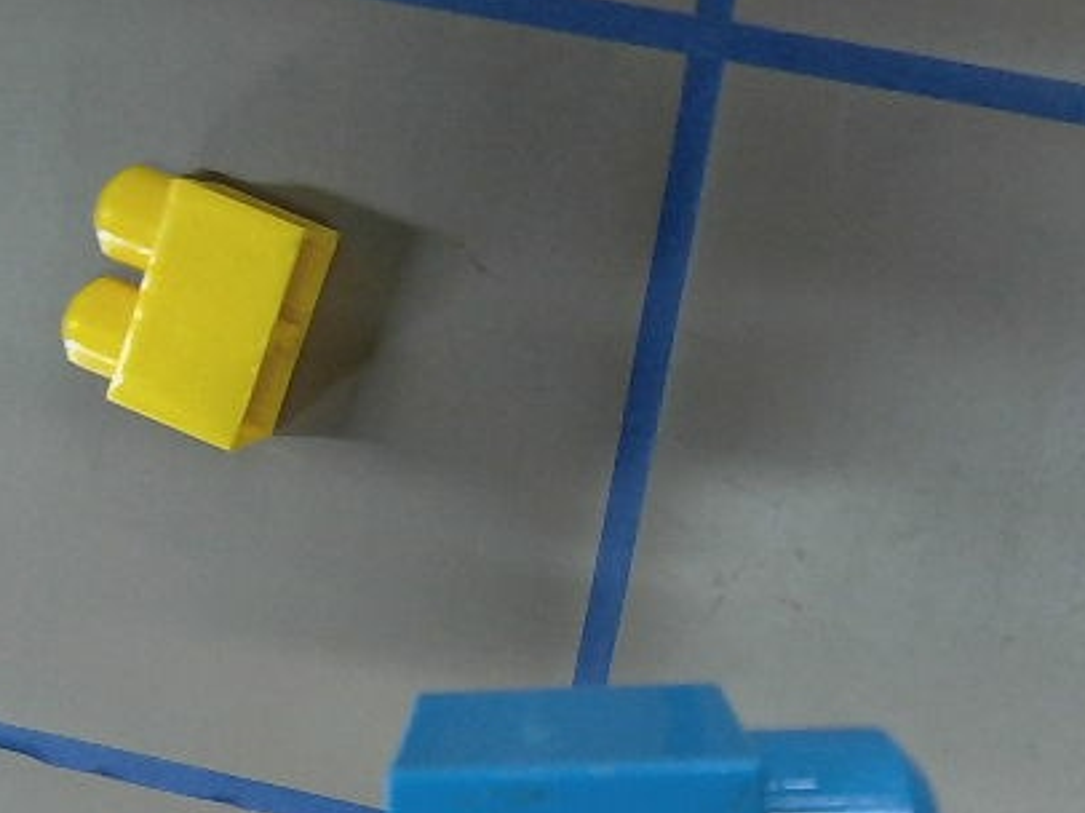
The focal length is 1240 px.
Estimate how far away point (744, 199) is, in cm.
33.6
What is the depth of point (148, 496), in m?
0.366
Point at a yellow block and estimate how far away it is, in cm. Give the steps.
Position in the image: (193, 349)
Edges: (151, 415), (229, 187)
Span in pixels = sqrt((229 - 151)**2 + (415 - 187)**2) = 241 px
True span ~ 6.3 cm
Depth = focal length * true span / span in pixels = 1240 * 6.3 / 241 = 32.4 cm
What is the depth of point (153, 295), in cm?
32.2
